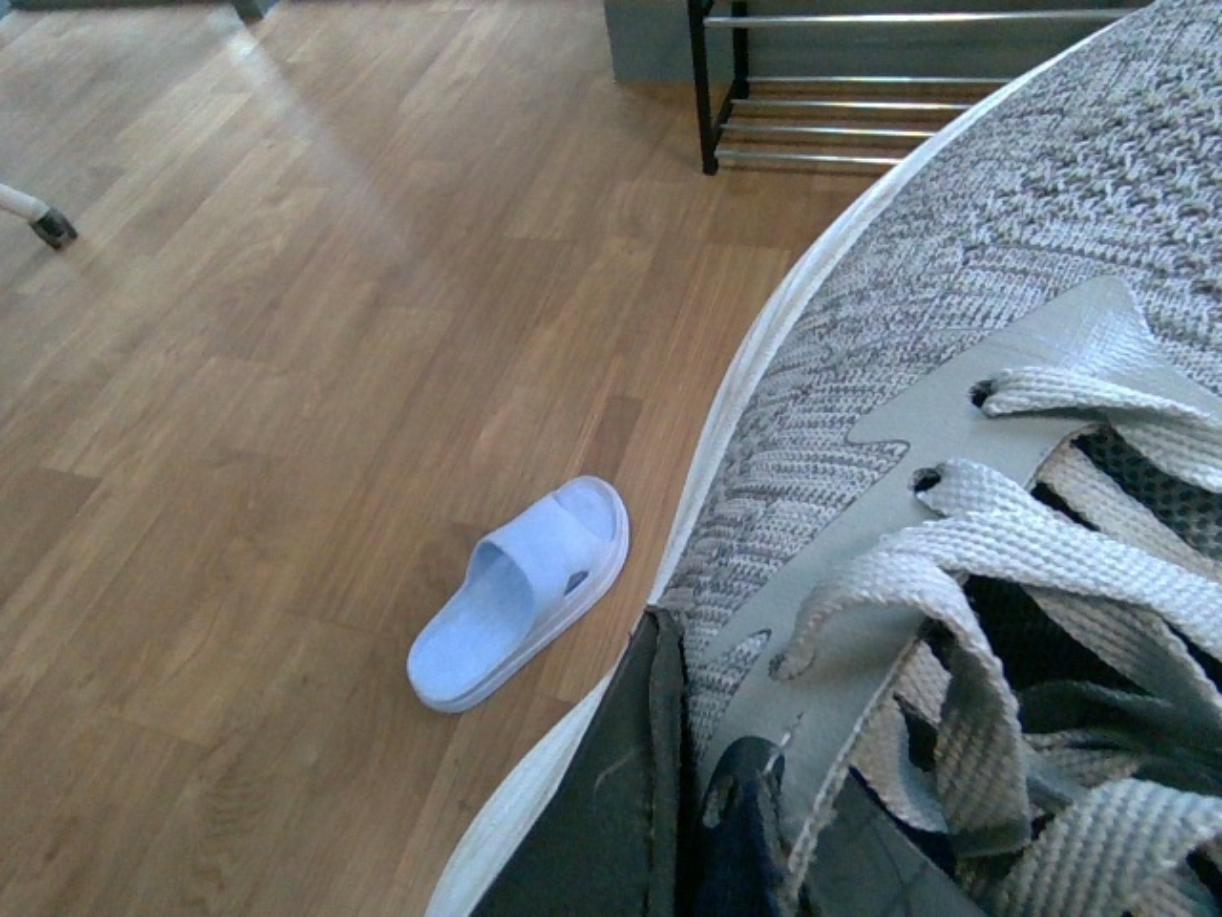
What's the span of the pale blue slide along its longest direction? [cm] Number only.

22.6

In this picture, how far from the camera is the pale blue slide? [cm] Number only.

62.1

